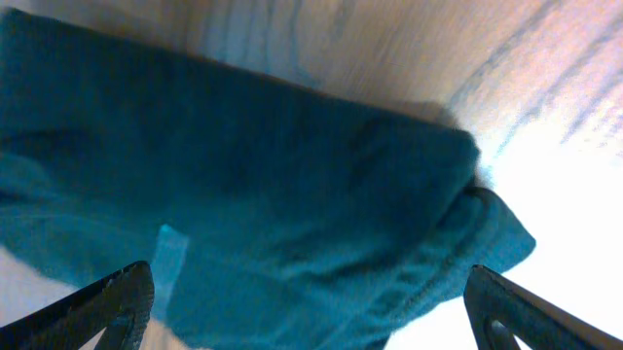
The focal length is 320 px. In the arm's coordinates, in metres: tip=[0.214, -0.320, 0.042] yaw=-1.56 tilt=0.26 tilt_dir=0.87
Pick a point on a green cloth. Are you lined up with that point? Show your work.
Green cloth: at (316, 194)
Where the gripper would land: (320, 253)
Gap right in the picture ≈ -0.003 m
Gap up in the picture ≈ 0.021 m
Picture right, in the arm's axes = (cos(yaw), sin(yaw)) = (cos(-1.56), sin(-1.56)) = (0.011, -1.000)
Picture up, in the arm's axes = (-sin(yaw), cos(yaw)) = (1.000, 0.011)
Move = gap right × picture right + gap up × picture up = -0.003 × (0.011, -1.000) + 0.021 × (1.000, 0.011) = (0.021, 0.003) m
Target = tip + move = (0.214, -0.320) + (0.021, 0.003) = (0.235, -0.317) m
Length of the move = √(0.021² + 0.003²) = 0.021 m
Lined up (within 0.02 m)? 0.021 ≥ 0.02, so no
